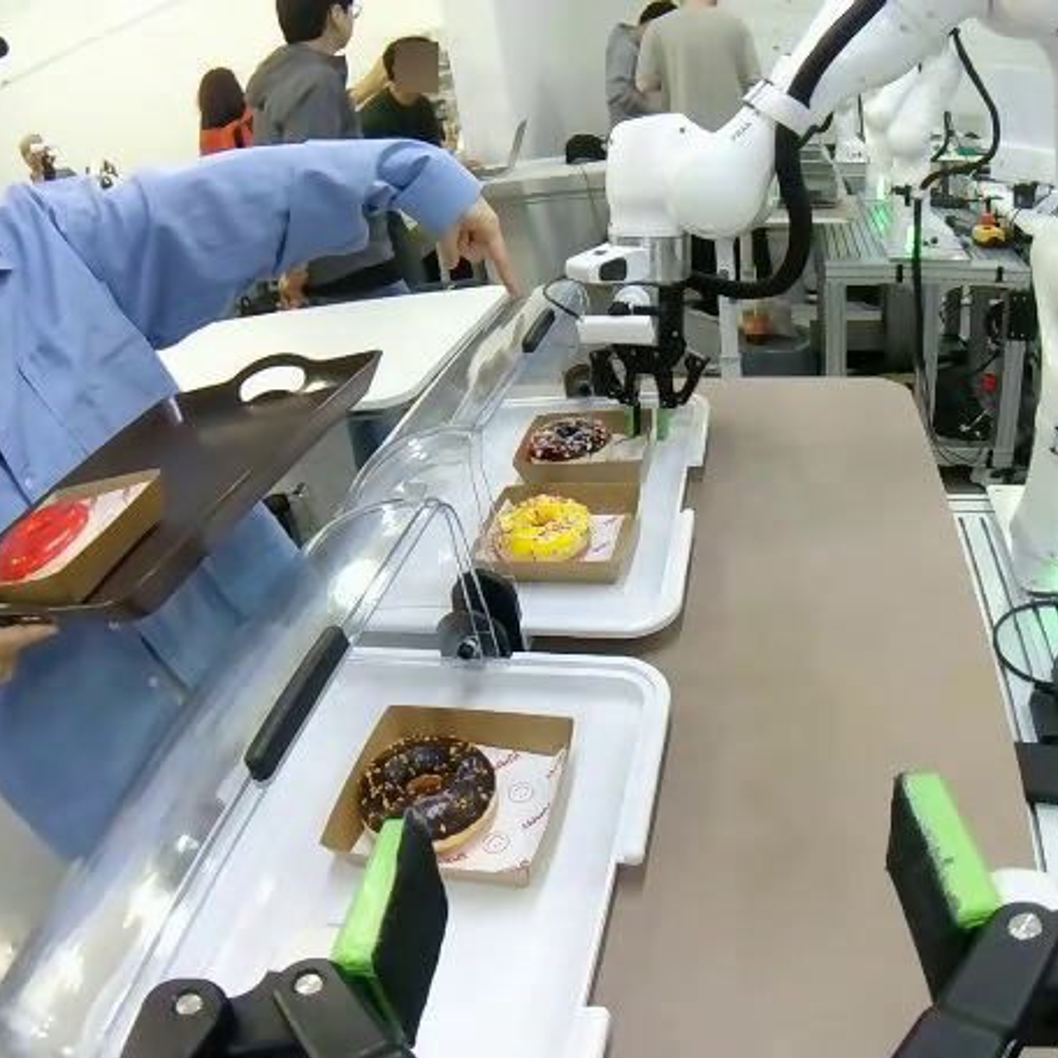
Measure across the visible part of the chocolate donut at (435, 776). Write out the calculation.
Real size ≈ 8.9 cm
Opposite edges: (360, 793), (495, 793)
Size in the image = 495 − 360 = 135 px
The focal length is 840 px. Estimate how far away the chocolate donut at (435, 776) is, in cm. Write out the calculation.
Depth = focal length × real size / size in the image = 840 × 8.9 / 135 = 55.4 cm
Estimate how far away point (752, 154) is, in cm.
67.7
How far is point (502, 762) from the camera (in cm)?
57.4
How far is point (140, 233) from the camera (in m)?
0.65
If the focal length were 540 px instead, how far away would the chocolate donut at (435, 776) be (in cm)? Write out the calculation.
Depth = focal length × real size / size in the image = 540 × 8.9 / 135 = 35.6 cm
